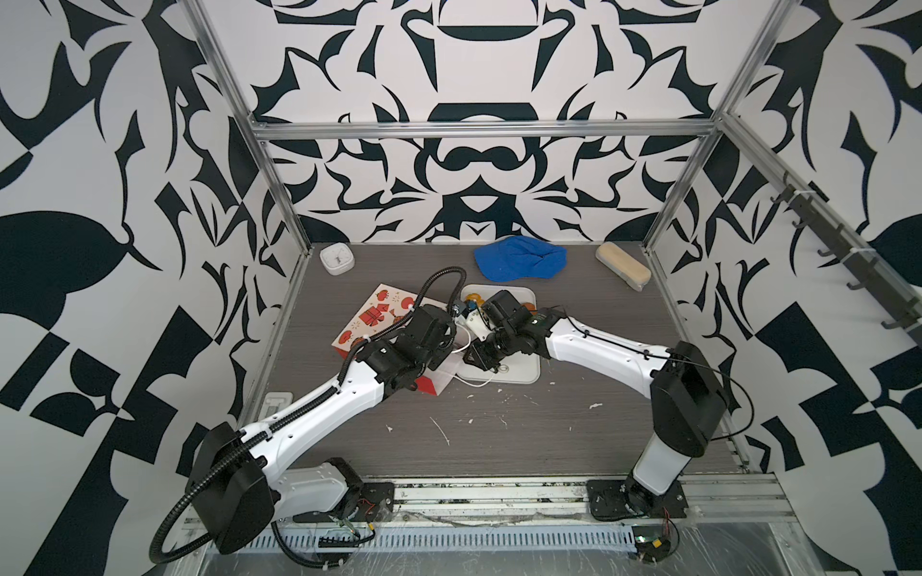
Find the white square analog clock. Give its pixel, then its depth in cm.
(338, 259), 114.3 cm
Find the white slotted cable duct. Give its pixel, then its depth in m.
(268, 541), 0.712 m
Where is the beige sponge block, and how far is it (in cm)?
(637, 276), 111.4 cm
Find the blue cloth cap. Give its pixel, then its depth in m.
(520, 258), 1.140 m
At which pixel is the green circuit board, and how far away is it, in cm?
(652, 544), 71.1 cm
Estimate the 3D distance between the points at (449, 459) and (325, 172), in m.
0.845
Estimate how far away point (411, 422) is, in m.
0.863
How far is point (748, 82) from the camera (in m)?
0.852
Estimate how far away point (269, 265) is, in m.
1.073
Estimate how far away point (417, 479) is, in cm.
79.3
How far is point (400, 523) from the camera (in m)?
0.724
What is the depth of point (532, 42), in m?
0.807
